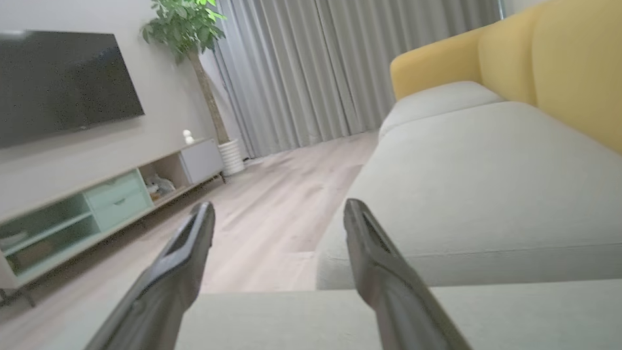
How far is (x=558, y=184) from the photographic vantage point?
1.797ft

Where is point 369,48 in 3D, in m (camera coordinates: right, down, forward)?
(0.586, -1.276, 3.373)

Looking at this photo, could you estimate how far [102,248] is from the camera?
2.169 meters

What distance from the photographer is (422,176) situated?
0.726 meters

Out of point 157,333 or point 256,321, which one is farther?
point 256,321

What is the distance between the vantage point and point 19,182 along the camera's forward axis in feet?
5.827

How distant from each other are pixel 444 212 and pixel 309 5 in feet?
11.107

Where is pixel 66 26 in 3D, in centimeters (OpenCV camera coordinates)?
(-183.7, -112.7, 223.0)

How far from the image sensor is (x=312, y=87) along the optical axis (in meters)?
3.671

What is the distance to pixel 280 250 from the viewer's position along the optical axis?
1.391m

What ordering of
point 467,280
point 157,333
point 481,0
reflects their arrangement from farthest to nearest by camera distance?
point 481,0
point 467,280
point 157,333

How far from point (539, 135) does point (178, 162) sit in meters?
2.504

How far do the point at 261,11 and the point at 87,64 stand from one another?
77.53 inches

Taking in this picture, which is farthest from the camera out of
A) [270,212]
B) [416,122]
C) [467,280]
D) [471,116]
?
[270,212]

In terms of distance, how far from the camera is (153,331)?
0.063 metres

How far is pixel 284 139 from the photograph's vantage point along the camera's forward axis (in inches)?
156.28

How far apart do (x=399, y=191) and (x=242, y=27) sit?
11.772ft

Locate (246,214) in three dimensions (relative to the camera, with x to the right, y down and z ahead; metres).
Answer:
(-0.413, 0.251, 2.019)

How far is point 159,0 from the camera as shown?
293.0cm

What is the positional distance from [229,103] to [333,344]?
4022 mm

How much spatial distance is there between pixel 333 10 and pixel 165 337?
371.0 centimetres

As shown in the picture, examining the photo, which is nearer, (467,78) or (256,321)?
(256,321)
